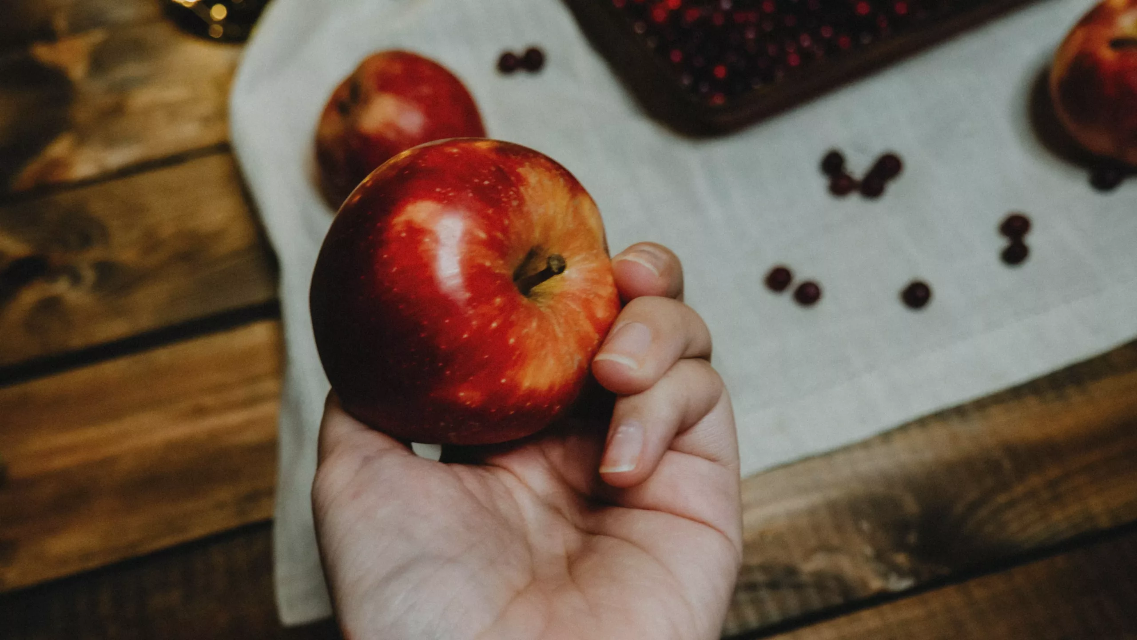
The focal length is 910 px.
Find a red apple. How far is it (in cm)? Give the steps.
Position in the image: (462, 294)
Edge pixels: (368, 424), (557, 164)
Apparent size = sqrt((557 - 368)^2 + (424 - 164)^2) = 321 px
Real size ≈ 7.2 cm
Depth = focal length * real size / apparent size = 910 * 7.2 / 321 = 20.4 cm
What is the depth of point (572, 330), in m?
0.211
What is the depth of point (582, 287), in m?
0.217
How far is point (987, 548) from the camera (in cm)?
29.4
